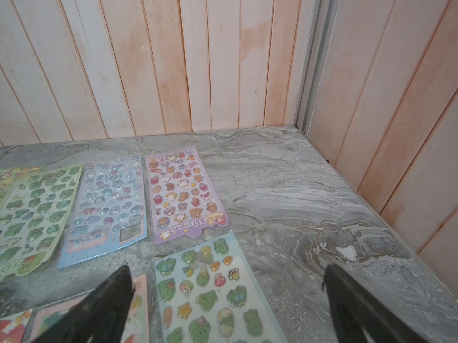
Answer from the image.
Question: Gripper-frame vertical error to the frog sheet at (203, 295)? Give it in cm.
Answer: You'd move 10.6cm down.

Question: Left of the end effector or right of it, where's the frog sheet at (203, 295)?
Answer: Left, I think.

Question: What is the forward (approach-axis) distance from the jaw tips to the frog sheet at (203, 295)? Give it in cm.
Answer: The frog sheet at (203, 295): 5.7cm.

